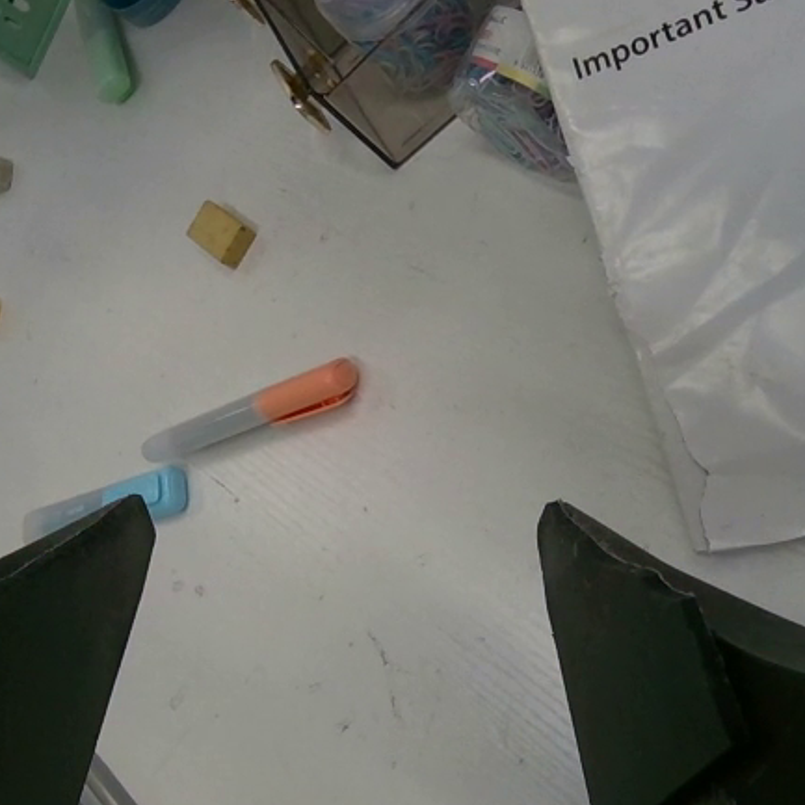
Q: For someone facing the lens head-on, which arm, right or left, would have to reach across their body to touch the small tan block at (214,231)?
Options: left | right
A: left
Q: Starting from the middle of the photo, should the arm slide left or right to avoid the small tan block at (214,231)?
Options: left | right
A: right
